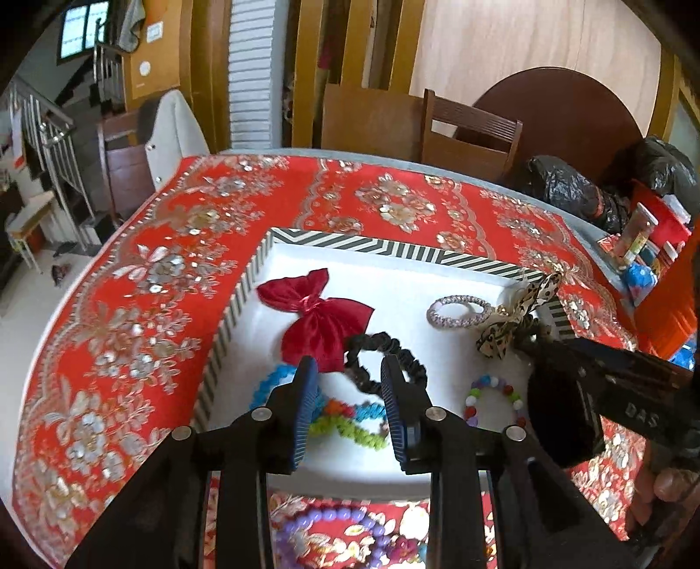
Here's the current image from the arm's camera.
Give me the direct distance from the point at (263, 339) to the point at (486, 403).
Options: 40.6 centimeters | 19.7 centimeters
19.7 centimeters
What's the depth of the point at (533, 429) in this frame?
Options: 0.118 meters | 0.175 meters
0.175 meters
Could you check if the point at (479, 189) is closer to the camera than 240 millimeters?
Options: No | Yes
No
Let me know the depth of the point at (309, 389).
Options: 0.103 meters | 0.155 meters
0.103 meters
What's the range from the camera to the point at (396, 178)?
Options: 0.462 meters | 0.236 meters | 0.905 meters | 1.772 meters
0.462 meters
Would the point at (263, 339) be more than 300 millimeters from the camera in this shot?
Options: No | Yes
No
